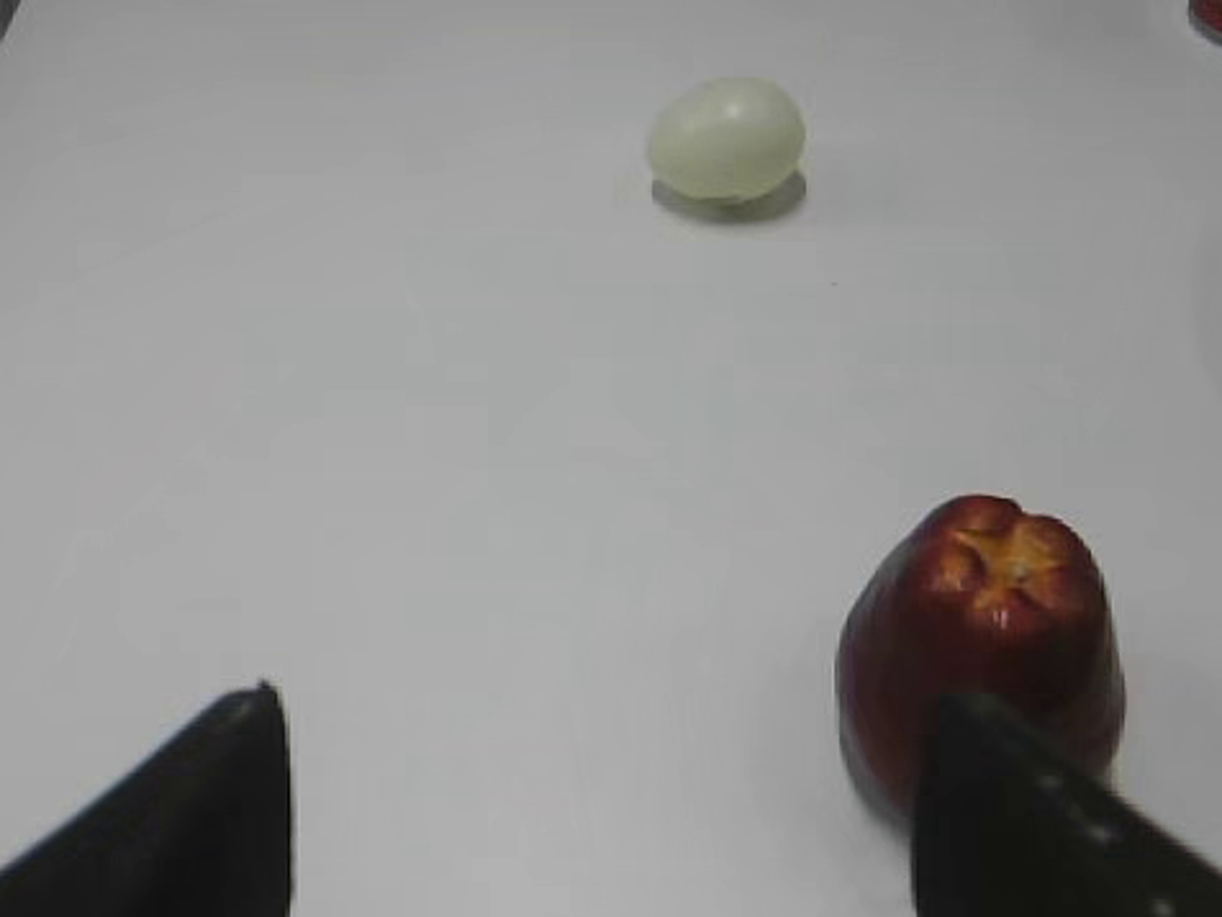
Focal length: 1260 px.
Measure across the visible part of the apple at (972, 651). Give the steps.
Actual size ≈ 7.1 cm
Edges: (835, 690), (1110, 613)
Apparent size = sqrt((1110 - 835)^2 + (690 - 613)^2) = 286 px
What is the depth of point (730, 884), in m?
0.328
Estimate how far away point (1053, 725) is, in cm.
28.7
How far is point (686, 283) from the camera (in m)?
0.473
